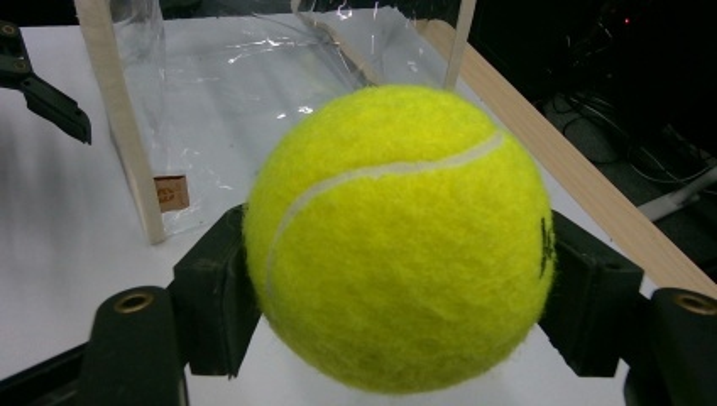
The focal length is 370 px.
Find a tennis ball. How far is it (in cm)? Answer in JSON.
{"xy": [399, 224], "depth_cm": 5.7}
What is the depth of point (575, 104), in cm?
165.3
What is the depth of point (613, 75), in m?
1.641
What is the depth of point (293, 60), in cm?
40.0
